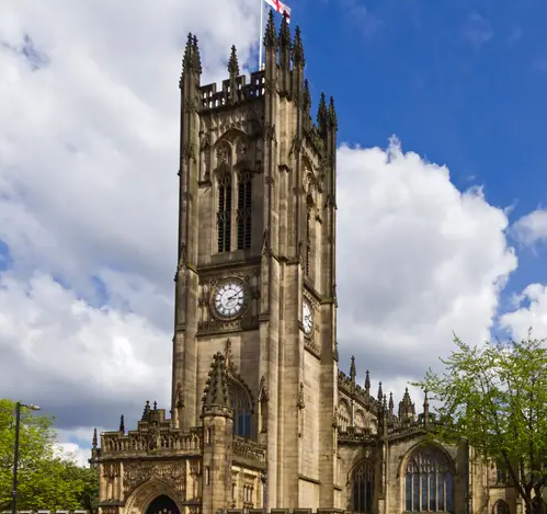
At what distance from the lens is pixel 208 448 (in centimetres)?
4790

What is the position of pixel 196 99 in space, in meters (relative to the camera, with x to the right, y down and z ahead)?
(-5.92, -12.20, 70.54)

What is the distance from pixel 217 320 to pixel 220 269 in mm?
3828

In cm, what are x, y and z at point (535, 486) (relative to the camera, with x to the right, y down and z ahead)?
(1415, 1238, 4789)

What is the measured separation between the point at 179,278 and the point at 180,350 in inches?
207

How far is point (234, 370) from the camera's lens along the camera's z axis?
202ft

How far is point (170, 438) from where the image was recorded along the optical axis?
163 feet

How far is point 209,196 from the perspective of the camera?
223ft

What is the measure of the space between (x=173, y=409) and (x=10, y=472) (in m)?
14.1

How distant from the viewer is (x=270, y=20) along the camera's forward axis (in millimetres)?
69605

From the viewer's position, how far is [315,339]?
6839cm

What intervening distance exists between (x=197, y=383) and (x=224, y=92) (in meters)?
22.7

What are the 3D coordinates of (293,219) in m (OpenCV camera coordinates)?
(1.44, -2.70, 65.68)

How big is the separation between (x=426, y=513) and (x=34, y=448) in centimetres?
2985

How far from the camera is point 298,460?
194 ft

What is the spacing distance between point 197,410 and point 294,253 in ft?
42.3

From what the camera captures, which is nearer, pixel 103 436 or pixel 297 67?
pixel 103 436

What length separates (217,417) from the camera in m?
47.9

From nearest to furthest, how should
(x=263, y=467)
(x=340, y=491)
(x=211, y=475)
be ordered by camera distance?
1. (x=211, y=475)
2. (x=263, y=467)
3. (x=340, y=491)

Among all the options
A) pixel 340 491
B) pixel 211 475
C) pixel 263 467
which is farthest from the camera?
pixel 340 491

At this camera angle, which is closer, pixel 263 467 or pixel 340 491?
pixel 263 467

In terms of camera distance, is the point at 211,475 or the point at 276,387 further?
the point at 276,387

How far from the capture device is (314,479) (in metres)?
63.7
